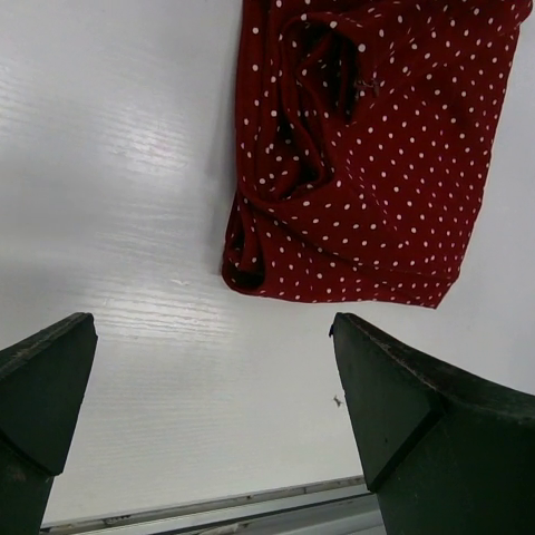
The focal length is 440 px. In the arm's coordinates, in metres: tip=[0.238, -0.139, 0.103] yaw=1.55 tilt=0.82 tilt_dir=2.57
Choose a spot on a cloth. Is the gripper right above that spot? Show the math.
Cloth: pixel (369, 100)
Going straight down, the gripper lands at: (132, 270)
Error right in the image ≈ 0.132 m
Error up in the image ≈ 0.089 m
Image right, in the arm's axes = (cos(yaw), sin(yaw)) = (cos(1.55), sin(1.55)) = (0.021, 1.000)
Image up, in the arm's axes = (-sin(yaw), cos(yaw)) = (-1.000, 0.021)
Move = error right × image right + error up × image up = 0.132 × (0.021, 1.000) + 0.089 × (-1.000, 0.021) = (-0.086, 0.134) m
New position = tip + move = (0.238, -0.139) + (-0.086, 0.134) = (0.152, -0.005) m
Distance to move = √((-0.086)² + 0.134²) = 0.159 m
Lined up (within 0.02 m)? 0.159 ≥ 0.02, so no
